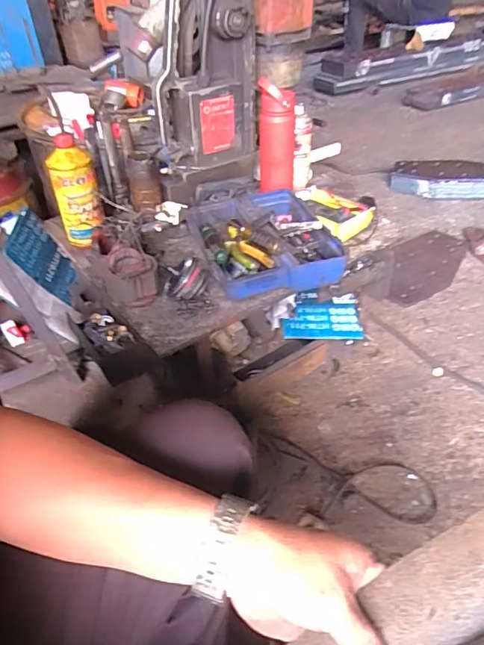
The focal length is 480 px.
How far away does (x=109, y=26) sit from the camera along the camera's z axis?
7.300 feet

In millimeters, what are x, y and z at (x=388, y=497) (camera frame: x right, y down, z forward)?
(274, 326, 899)

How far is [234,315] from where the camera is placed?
842mm

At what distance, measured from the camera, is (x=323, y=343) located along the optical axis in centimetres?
111.5

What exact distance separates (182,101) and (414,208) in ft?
3.497

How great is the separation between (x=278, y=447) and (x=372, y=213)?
531 millimetres

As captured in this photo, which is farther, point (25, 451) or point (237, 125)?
point (237, 125)

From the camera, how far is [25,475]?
0.353m

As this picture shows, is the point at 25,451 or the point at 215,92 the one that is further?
the point at 215,92

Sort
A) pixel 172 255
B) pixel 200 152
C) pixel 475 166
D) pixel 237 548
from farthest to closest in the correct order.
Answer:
1. pixel 475 166
2. pixel 200 152
3. pixel 172 255
4. pixel 237 548

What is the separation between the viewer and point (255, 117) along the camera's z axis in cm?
112.1

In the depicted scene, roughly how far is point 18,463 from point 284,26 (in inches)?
40.38

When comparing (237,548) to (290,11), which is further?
(290,11)

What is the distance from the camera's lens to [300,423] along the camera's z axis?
1.028 metres

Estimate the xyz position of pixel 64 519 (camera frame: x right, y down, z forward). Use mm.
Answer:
(-130, 144, 354)

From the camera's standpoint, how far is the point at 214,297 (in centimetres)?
87.2

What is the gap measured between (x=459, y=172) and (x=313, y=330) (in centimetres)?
111.5

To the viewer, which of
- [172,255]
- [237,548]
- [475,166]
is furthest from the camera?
[475,166]

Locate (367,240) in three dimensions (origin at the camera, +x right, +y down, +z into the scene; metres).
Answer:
(0.263, -0.172, 1.014)

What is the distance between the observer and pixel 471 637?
0.296 m

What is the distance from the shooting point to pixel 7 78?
179.2 cm

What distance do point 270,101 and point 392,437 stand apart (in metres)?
0.733

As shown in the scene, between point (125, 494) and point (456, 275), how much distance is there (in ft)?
4.274
